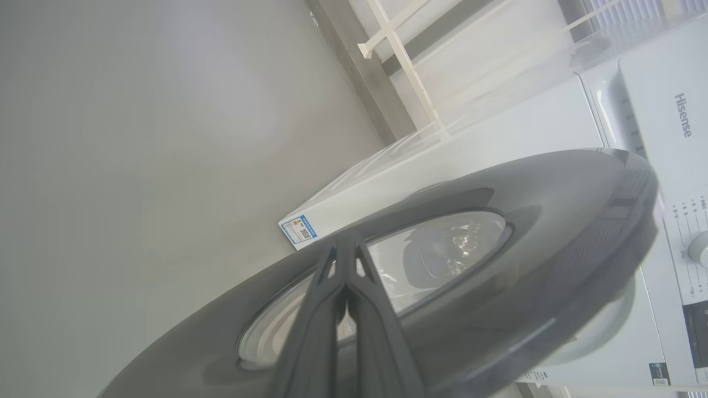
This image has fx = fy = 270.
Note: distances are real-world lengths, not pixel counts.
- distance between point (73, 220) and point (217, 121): 355 mm
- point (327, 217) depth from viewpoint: 617 mm
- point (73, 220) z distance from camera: 441 mm
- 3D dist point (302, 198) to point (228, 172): 210 mm
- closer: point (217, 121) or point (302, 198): point (217, 121)
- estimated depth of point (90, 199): 465 mm
